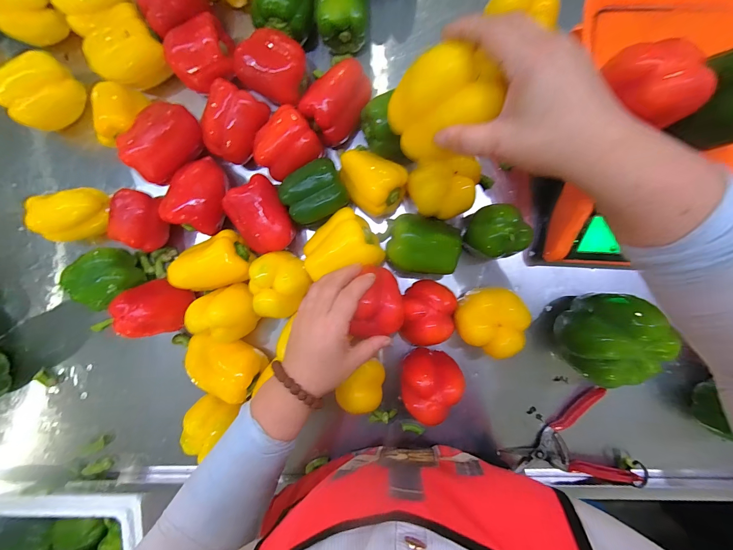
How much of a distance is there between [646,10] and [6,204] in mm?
866

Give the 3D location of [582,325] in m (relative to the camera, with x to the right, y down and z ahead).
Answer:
(0.267, 0.063, 0.389)

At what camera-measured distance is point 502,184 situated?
0.459 metres

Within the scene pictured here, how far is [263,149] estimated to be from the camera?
15.56 inches

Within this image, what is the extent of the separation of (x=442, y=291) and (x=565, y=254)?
0.540 ft

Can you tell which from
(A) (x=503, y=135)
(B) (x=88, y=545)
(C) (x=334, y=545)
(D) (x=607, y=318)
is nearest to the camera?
(C) (x=334, y=545)

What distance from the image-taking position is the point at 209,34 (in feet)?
1.304

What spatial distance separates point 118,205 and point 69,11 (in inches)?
10.25

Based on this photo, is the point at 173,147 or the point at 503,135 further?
the point at 173,147

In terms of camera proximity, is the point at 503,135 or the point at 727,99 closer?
the point at 503,135

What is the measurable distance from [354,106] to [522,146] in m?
0.266

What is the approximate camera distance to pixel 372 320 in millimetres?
361

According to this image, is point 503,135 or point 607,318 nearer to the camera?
point 503,135

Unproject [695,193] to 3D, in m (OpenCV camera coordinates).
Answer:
(0.191, -0.047, 0.182)

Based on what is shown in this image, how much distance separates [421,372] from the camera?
0.392 metres

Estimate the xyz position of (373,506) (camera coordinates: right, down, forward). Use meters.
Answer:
(0.005, 0.156, 0.211)

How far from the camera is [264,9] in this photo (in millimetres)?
391

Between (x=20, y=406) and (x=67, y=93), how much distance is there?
48.1cm

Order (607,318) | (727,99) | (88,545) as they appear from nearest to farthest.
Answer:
(727,99)
(607,318)
(88,545)

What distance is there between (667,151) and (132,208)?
533 millimetres

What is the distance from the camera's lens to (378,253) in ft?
1.341

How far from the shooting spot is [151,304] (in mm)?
409

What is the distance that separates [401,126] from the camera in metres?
0.296
